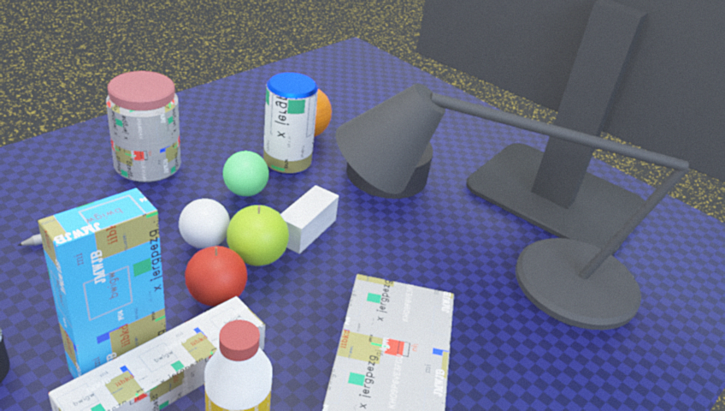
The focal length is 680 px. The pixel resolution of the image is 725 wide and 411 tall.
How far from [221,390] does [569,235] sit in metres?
0.53

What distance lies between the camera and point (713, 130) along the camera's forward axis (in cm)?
78.5

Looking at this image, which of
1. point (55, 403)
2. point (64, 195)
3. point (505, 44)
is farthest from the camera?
point (505, 44)

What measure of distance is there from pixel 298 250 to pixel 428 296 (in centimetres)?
19.1

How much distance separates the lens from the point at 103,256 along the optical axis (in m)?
0.54

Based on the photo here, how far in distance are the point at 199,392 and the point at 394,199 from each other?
38.4 centimetres

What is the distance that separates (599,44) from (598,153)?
2132 mm

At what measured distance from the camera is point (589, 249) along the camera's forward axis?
839 mm

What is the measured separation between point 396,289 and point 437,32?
1.441 ft

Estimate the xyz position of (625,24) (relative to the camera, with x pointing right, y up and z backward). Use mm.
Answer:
(298, 205, -768)

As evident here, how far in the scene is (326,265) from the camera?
78.3 centimetres

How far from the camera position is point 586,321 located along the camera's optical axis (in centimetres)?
74.2

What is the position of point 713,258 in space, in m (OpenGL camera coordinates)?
(0.459, -0.069, -0.887)

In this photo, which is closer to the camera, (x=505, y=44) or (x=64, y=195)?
(x=64, y=195)

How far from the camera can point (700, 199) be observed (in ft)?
8.60

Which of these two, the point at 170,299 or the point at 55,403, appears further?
the point at 170,299

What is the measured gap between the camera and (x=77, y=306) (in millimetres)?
545

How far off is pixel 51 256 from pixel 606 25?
63.2 centimetres

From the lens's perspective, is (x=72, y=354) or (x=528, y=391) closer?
(x=72, y=354)

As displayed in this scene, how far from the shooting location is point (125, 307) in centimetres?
58.1

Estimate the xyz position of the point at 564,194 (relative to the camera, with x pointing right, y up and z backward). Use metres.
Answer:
(0.271, 0.014, -0.910)

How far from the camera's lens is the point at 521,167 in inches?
38.91

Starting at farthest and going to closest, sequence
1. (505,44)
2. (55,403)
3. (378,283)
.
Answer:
(505,44) > (378,283) > (55,403)
